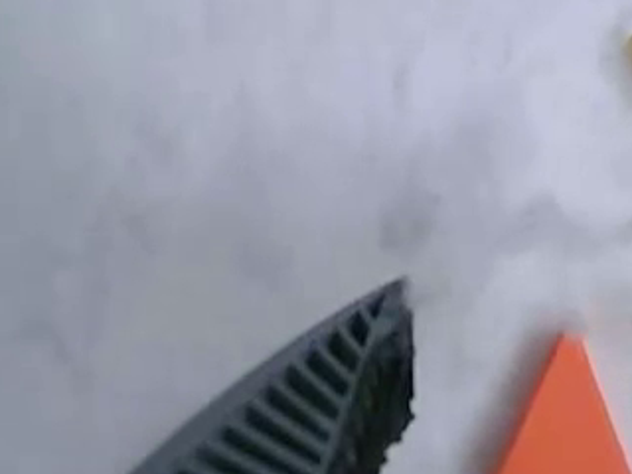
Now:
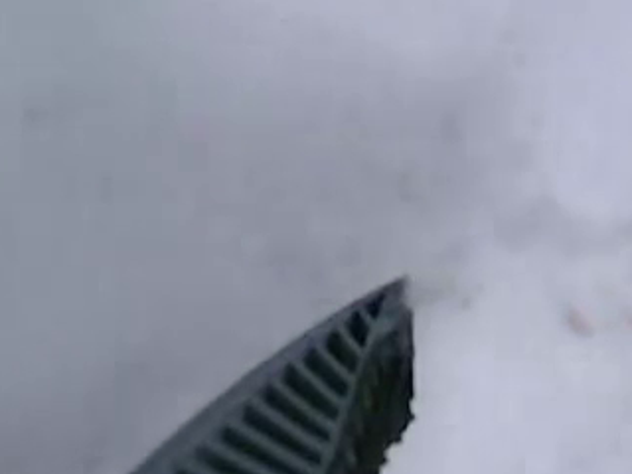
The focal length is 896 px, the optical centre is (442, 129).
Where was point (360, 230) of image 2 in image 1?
[119, 271]
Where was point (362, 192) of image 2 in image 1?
[111, 233]
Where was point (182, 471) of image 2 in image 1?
on the gripper
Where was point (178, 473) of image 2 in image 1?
on the gripper
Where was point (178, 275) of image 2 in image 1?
out of view
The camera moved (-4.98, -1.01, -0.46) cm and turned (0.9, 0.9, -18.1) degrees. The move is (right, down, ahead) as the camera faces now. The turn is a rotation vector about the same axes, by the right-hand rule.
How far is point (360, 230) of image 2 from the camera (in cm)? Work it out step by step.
In image 1: (119, 271)
Lens distortion: small
With the camera's turn undone = (119, 271) rotated by (-0.9, -0.9, 18.1) degrees = (72, 176)
Shift in x = 72 - 360 = -288 px
Pixels from centre = 72 - 442 = -370 px
Depth = (focal length * move right - pixels from centre * move ahead) / shift = (896 * (-4.98) - (-370) * (-0.46)) / (-288) = (-4462.08 - 170.2) / (-288) = -4632.28 / (-288) = 16.1 cm
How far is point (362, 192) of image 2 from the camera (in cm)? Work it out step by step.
In image 1: (111, 233)
Lens distortion: small
With the camera's turn undone = (111, 233) rotated by (-0.9, -0.9, 18.1) degrees = (76, 137)
Shift in x = 76 - 362 = -286 px
Pixels from centre = 76 - 442 = -366 px
Depth = (focal length * move right - pixels from centre * move ahead) / shift = (896 * (-4.98) - (-366) * (-0.46)) / (-286) = (-4462.08 - 168.36) / (-286) = -4630.44 / (-286) = 16.2 cm
